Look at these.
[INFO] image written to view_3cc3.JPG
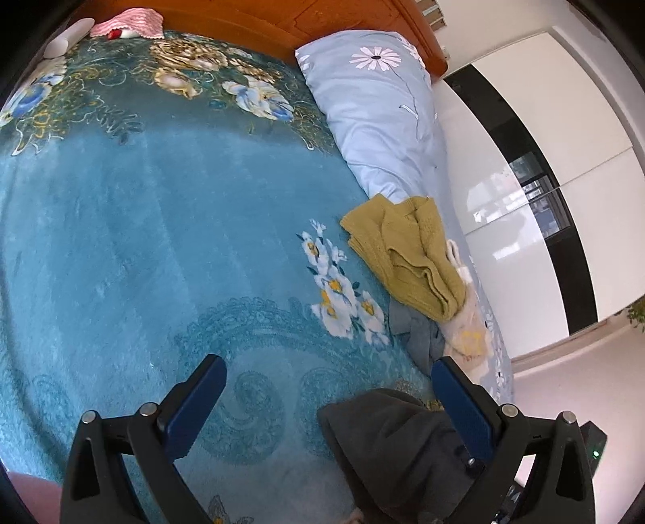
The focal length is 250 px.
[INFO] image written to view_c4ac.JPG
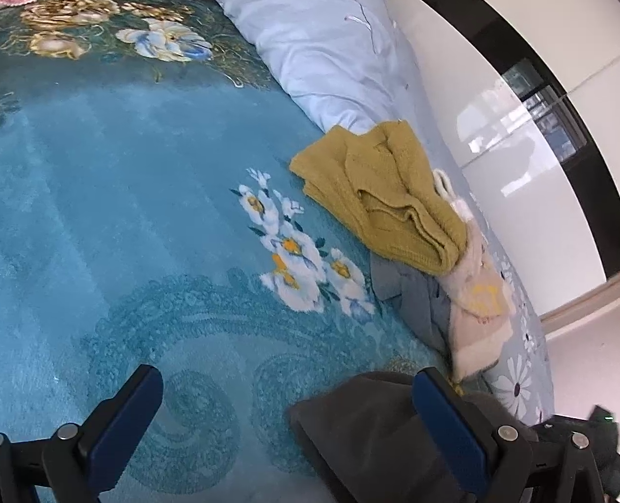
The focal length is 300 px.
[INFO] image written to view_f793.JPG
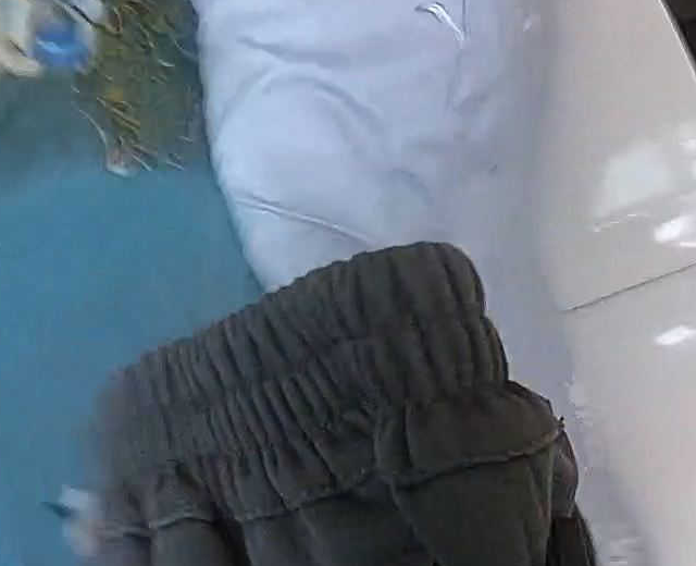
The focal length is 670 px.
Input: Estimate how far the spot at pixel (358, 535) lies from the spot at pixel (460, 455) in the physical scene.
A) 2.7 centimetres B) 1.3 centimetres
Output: A) 2.7 centimetres
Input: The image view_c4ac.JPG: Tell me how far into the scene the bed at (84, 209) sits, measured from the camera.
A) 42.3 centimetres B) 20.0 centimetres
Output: B) 20.0 centimetres
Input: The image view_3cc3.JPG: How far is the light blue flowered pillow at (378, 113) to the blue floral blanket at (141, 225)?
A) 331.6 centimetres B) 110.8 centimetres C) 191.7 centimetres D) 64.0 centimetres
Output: D) 64.0 centimetres
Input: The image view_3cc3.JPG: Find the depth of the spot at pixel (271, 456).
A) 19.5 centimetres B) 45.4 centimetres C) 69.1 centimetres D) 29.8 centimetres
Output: A) 19.5 centimetres
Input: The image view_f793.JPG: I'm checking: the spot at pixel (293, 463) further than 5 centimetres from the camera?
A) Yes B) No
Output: A) Yes
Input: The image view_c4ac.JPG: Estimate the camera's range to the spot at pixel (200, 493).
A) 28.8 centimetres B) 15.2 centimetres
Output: B) 15.2 centimetres
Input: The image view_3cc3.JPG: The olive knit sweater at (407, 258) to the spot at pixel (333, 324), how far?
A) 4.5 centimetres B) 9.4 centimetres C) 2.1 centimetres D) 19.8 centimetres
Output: D) 19.8 centimetres
